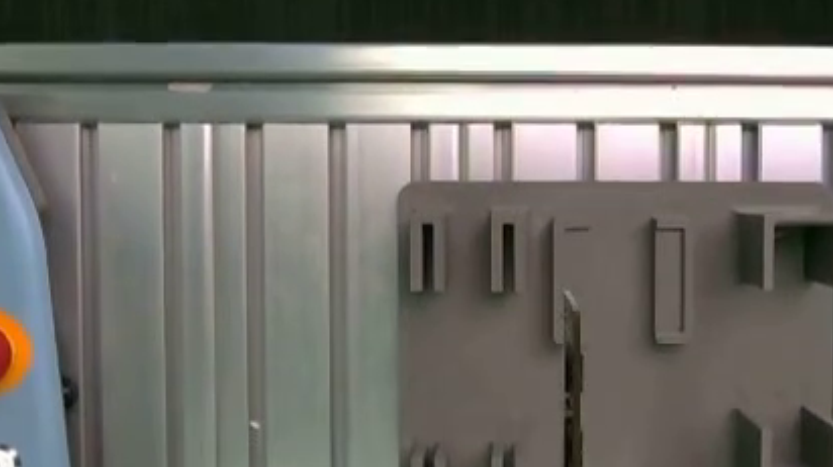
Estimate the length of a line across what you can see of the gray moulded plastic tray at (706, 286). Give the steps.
Physical span ≈ 20.5 cm
Opposite edges: (401, 409), (831, 409)
Apparent span = 831 - 401 = 430 px
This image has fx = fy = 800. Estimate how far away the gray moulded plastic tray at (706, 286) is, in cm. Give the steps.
Distance from the camera = focal length × physical span / apparent span = 800 × 20.5 / 430 = 38.1 cm
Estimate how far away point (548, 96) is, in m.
0.38
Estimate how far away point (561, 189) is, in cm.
37.7
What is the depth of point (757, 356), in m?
0.38
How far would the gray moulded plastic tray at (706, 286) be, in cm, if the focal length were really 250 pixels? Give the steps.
Distance from the camera = focal length × physical span / apparent span = 250 × 20.5 / 430 = 11.9 cm
